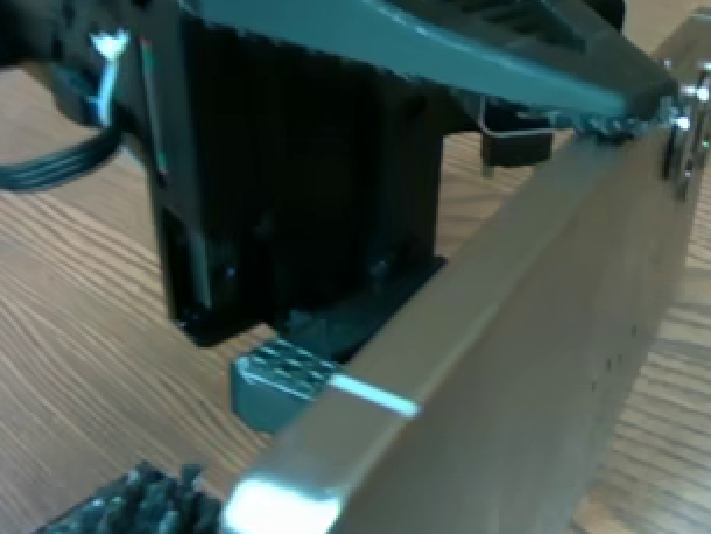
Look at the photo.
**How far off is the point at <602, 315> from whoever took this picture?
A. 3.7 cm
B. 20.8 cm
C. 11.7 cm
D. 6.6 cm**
C

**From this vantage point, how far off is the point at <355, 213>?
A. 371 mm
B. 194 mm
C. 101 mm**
B

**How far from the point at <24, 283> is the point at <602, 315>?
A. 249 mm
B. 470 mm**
B

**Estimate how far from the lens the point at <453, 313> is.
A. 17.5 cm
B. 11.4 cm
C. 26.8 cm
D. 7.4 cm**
D

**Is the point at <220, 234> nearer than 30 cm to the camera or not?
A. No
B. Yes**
B

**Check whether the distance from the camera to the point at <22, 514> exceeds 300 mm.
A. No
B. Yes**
B

